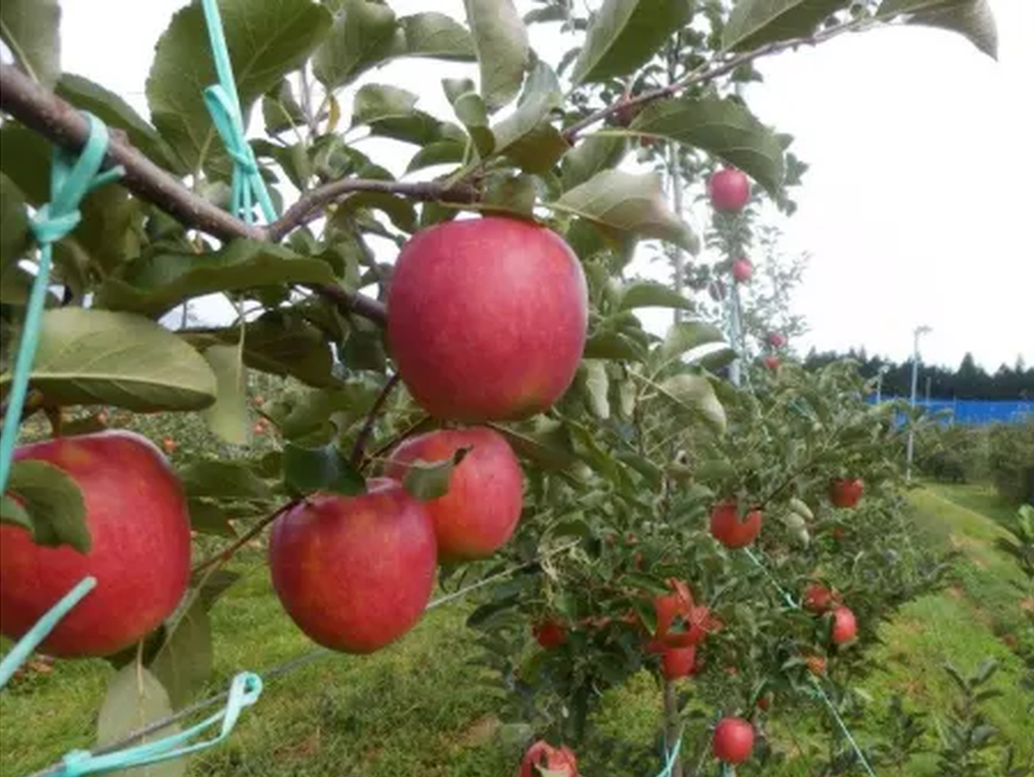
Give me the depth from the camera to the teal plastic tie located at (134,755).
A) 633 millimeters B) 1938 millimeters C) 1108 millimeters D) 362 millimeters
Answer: D
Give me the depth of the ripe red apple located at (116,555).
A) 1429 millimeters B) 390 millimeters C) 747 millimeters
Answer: B
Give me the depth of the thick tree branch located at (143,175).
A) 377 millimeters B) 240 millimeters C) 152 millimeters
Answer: A
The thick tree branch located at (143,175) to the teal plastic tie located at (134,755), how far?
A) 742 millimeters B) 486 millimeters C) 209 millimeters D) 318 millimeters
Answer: C
